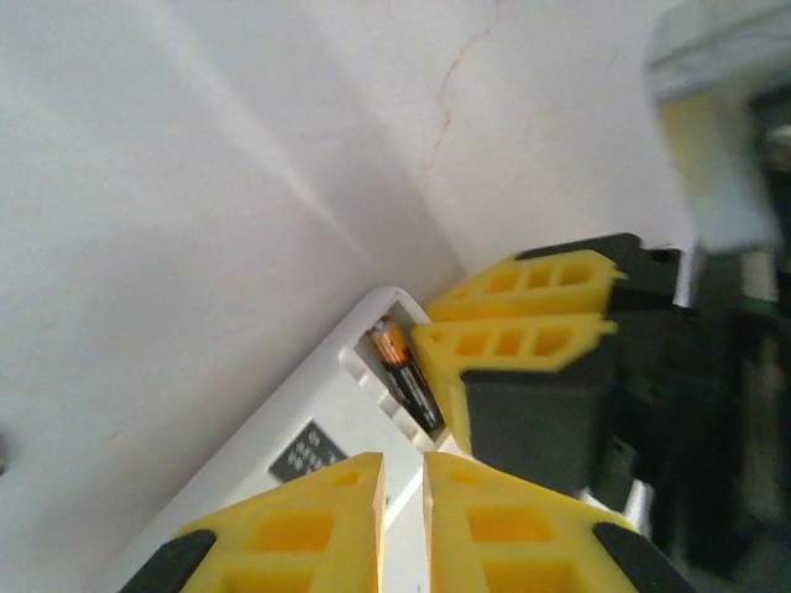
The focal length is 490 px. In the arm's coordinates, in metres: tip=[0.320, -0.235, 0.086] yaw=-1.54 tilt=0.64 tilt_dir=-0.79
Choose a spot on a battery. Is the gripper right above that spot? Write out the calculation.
Battery: pixel (388, 340)
Going straight down, the gripper lands at: (319, 415)
Error right in the picture ≈ 0.023 m
Error up in the picture ≈ 0.019 m
Picture right, in the arm's axes = (cos(yaw), sin(yaw)) = (cos(-1.54), sin(-1.54)) = (0.031, -1.000)
Picture up, in the arm's axes = (-sin(yaw), cos(yaw)) = (1.000, 0.031)
Move = error right × picture right + error up × picture up = 0.023 × (0.031, -1.000) + 0.019 × (1.000, 0.031) = (0.020, -0.022) m
New position = tip + move = (0.320, -0.235) + (0.020, -0.022) = (0.340, -0.257) m
Distance to move = √(0.020² + (-0.022)²) = 0.030 m
Lined up (within 0.02 m)? 0.030 ≥ 0.02, so no
